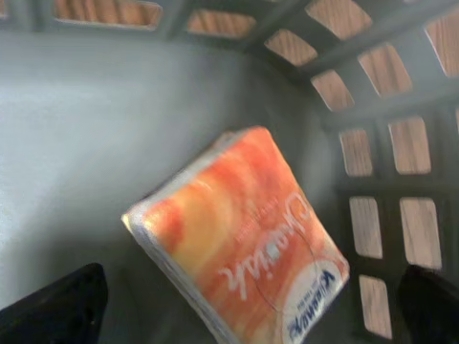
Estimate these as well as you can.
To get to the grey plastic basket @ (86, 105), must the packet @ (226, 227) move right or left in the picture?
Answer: left
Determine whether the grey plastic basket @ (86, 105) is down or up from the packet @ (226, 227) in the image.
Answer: up
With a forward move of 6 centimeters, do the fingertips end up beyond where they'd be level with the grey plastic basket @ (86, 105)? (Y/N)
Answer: Y
